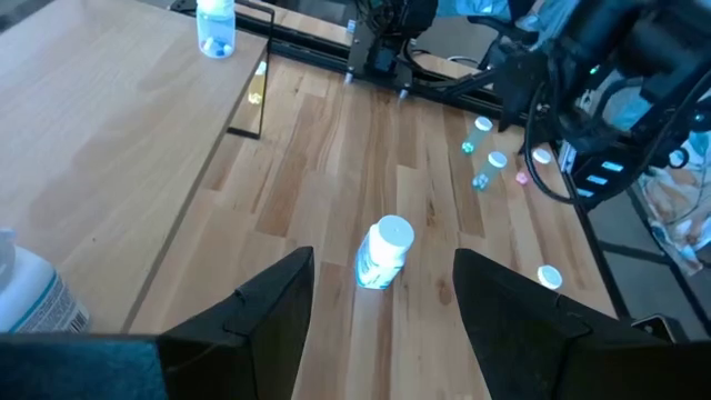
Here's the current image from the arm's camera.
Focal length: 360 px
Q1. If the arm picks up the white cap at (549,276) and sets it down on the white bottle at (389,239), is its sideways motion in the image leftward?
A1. Yes

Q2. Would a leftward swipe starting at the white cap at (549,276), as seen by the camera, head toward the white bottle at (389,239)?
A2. Yes

